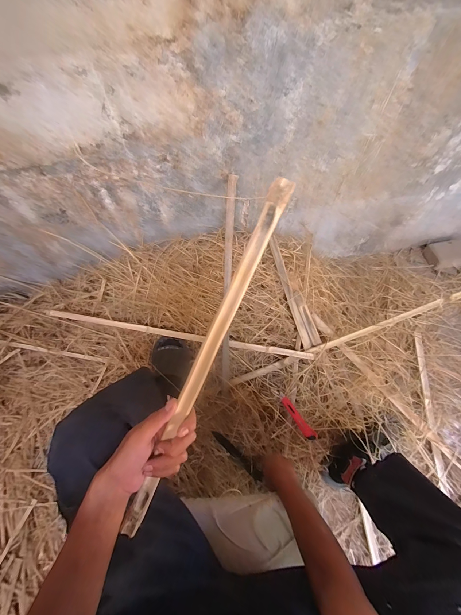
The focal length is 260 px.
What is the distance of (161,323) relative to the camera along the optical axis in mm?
911

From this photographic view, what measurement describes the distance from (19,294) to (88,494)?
1020 millimetres

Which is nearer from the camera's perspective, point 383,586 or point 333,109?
point 383,586

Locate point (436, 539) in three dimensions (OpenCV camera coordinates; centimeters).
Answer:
(29.6, 33.3, 37.8)

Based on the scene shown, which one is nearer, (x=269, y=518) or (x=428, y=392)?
(x=269, y=518)

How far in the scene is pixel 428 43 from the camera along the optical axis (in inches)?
21.66

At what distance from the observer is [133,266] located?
906 millimetres

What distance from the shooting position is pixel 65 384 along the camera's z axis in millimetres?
910

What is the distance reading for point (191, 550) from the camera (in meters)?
0.45

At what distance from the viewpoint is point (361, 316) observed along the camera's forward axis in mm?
980

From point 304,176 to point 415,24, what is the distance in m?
0.35

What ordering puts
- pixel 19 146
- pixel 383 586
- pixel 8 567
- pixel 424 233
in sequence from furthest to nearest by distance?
pixel 424 233, pixel 8 567, pixel 19 146, pixel 383 586

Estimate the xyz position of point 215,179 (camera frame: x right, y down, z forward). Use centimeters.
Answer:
(-4.3, -37.2, 76.7)

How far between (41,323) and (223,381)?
0.71m

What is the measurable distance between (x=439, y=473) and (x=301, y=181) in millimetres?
977

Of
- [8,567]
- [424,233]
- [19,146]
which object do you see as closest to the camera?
[19,146]

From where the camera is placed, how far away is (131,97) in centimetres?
57.0

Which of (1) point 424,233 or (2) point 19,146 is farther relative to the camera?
(1) point 424,233

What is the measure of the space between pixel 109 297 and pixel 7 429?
544 mm

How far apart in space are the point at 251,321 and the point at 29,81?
2.543 ft

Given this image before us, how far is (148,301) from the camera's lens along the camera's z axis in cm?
91.7

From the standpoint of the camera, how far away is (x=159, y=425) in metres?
0.34

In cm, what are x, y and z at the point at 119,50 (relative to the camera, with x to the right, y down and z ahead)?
(-21.1, -49.0, 50.2)
